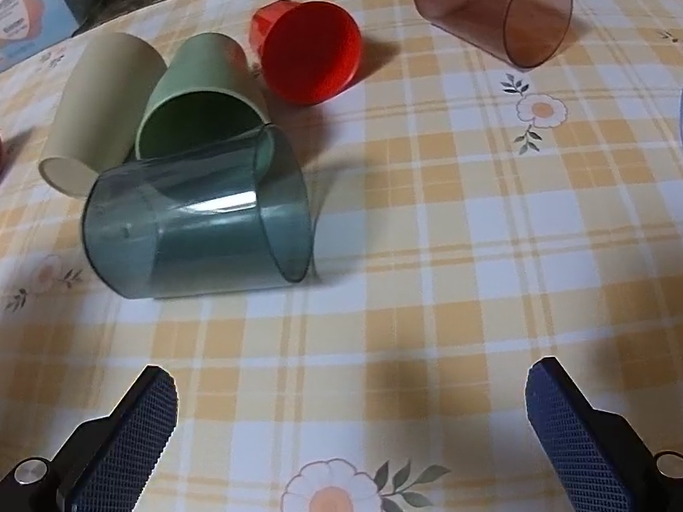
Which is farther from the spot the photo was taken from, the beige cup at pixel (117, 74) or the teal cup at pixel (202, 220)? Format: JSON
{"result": "beige cup"}
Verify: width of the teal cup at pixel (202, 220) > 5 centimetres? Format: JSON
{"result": true}
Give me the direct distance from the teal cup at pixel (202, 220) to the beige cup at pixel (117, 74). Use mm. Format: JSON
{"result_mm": 169}
